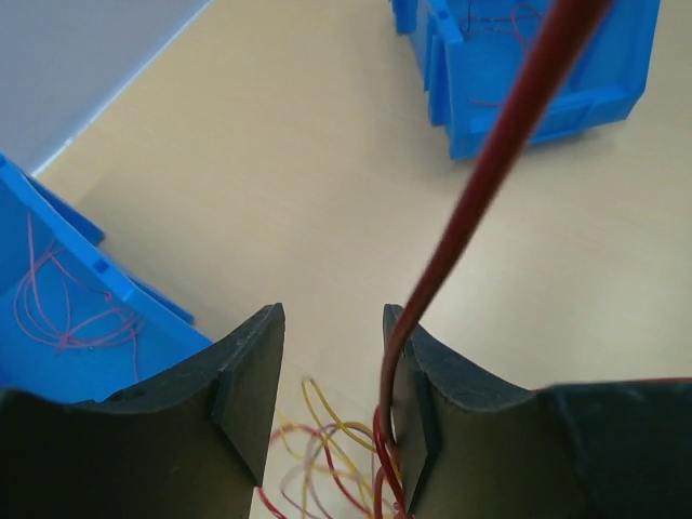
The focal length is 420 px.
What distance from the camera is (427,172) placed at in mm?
384

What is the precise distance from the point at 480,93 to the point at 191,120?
29.7 cm

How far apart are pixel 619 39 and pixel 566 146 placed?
87mm

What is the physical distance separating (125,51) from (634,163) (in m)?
0.532

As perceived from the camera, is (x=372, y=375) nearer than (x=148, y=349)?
Yes

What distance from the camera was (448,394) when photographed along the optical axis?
0.069 meters

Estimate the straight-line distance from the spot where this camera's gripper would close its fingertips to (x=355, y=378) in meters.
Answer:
0.182

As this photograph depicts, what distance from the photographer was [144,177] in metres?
0.424

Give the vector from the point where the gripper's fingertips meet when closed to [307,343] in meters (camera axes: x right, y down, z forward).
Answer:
(-0.027, 0.045, 0.184)

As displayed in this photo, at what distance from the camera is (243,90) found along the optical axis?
456mm

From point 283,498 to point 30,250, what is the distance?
0.320 meters

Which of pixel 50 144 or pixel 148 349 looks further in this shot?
pixel 50 144

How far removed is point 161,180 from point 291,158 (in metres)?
0.133

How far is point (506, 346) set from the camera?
31.3 cm

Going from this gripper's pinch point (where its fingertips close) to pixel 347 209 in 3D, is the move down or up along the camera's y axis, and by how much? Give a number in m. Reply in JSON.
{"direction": "up", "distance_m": 0.066}

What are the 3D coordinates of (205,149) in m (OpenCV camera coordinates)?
(-0.145, -0.118, 0.428)

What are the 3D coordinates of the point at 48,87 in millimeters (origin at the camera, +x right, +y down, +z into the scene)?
(-304, -180, 423)

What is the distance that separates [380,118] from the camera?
1.366 ft

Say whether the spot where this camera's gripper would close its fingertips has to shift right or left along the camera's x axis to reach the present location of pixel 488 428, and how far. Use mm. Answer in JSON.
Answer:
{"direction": "right", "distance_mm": 20}

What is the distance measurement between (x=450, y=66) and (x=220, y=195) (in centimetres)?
23.3

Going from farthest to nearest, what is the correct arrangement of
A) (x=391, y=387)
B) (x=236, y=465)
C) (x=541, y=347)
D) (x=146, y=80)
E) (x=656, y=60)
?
(x=146, y=80), (x=656, y=60), (x=541, y=347), (x=391, y=387), (x=236, y=465)

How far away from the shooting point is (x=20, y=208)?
0.364 meters

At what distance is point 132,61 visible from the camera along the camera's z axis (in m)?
0.483

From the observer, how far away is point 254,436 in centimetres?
9.7

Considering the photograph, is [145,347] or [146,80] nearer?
[145,347]

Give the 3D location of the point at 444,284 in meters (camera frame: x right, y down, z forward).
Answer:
(0.076, 0.015, 0.336)

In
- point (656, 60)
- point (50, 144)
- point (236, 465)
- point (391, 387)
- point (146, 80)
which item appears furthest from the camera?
point (146, 80)
